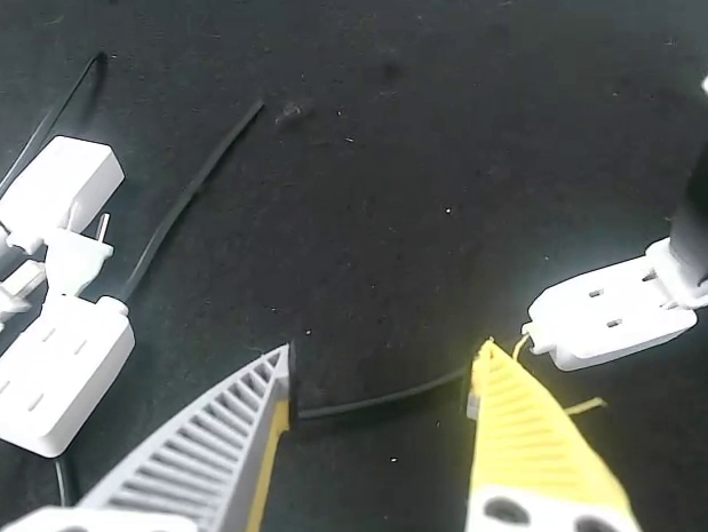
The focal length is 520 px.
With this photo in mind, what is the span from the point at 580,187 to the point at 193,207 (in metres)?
0.17

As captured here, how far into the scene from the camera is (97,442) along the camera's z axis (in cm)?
17.7

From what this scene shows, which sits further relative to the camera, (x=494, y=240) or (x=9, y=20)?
(x=9, y=20)

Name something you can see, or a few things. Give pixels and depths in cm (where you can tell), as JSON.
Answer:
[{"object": "loose plug", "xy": [77, 256], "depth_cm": 20.2}, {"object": "black cord", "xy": [382, 401]}]

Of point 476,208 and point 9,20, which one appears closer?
point 476,208

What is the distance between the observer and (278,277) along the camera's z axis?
212 millimetres

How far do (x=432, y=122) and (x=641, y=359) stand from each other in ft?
0.46

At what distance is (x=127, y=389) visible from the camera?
0.614ft

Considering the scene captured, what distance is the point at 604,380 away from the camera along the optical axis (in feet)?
0.61

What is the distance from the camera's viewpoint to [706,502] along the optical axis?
16.4 cm

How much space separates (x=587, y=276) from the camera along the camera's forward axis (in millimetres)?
188

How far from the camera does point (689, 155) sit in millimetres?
244

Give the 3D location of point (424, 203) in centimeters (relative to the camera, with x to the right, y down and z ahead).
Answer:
(3.2, -2.8, 23.2)

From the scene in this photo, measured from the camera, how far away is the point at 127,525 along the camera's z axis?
0.07 m

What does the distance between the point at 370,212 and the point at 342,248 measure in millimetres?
23

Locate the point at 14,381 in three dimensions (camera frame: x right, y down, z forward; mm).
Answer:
(-107, 36, 163)

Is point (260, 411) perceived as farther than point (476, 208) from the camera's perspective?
No

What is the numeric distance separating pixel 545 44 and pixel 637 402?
0.20m
